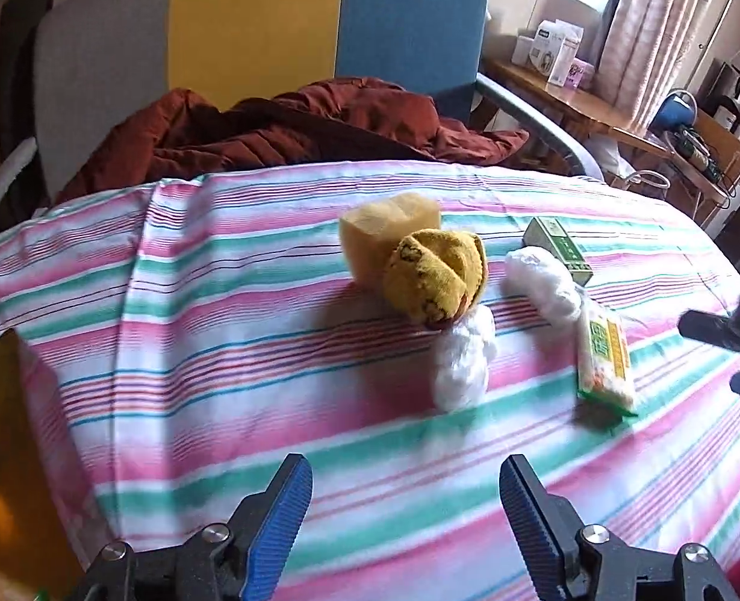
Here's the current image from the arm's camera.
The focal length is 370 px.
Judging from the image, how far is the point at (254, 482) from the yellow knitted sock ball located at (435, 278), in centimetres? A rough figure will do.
15 centimetres
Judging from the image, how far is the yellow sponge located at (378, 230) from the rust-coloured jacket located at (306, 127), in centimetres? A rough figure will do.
30 centimetres
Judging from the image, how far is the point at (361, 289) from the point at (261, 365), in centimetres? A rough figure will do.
9 centimetres
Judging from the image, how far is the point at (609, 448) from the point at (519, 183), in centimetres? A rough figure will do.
33 centimetres
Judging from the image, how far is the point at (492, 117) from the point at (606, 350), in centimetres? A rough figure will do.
121 centimetres
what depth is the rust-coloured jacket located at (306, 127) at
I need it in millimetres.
445 millimetres
